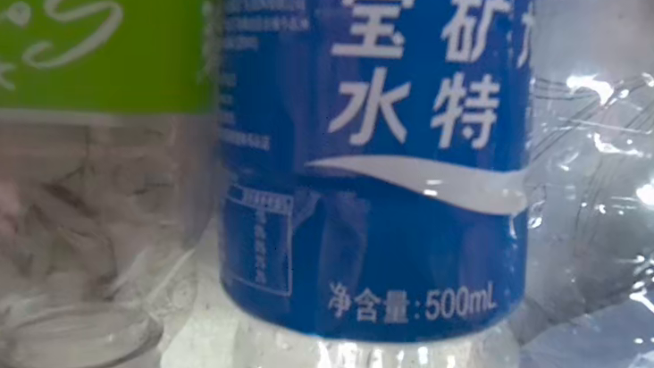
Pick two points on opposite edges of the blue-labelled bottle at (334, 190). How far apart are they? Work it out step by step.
Actual size: about 5.6 cm
Edge pixels: (227, 188), (525, 194)
Apparent size = sqrt((525 - 227)^2 + (194 - 188)^2) = 298 px
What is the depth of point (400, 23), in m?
0.098
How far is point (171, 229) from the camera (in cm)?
11.6
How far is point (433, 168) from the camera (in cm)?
10.2
